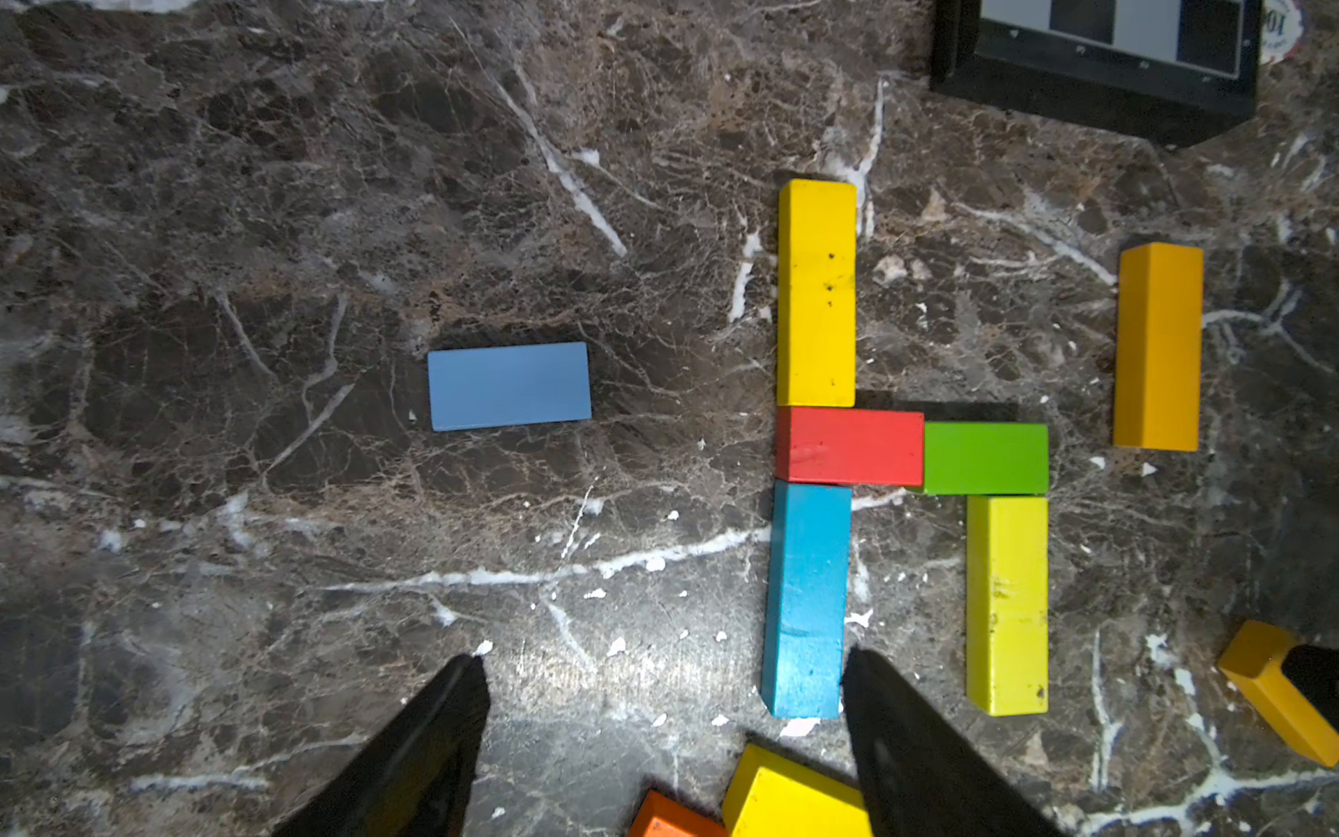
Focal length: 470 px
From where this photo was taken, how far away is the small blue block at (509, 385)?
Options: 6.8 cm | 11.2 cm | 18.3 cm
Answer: 18.3 cm
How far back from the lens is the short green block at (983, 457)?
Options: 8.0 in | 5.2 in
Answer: 8.0 in
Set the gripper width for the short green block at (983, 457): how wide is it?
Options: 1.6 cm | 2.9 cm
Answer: 2.9 cm
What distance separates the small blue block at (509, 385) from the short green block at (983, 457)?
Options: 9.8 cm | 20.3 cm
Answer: 20.3 cm
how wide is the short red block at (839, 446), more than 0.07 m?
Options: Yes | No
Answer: No
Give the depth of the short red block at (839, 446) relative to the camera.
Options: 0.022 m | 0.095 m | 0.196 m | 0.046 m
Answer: 0.196 m
